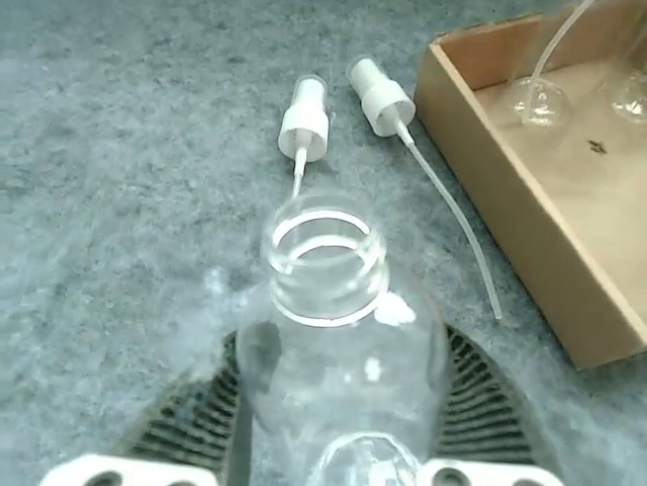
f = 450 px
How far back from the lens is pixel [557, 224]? Estimated at 0.168 m.
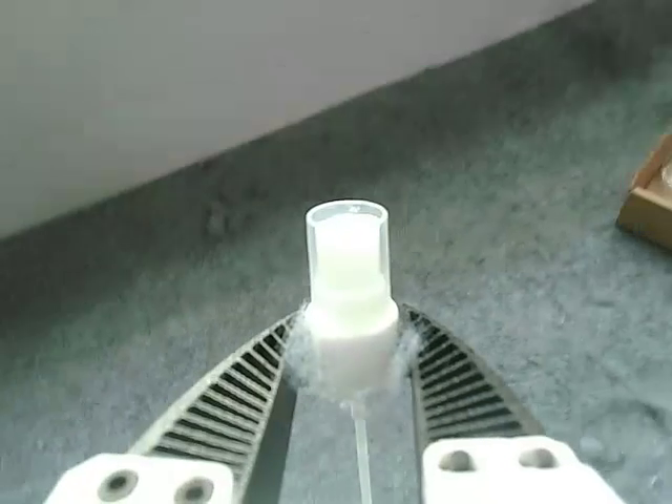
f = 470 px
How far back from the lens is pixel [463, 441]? Estimated at 0.081 m.
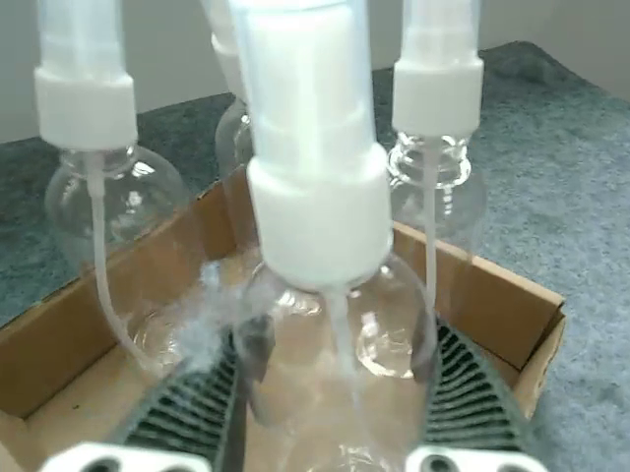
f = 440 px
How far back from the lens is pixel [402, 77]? Estimated at 0.114 m.
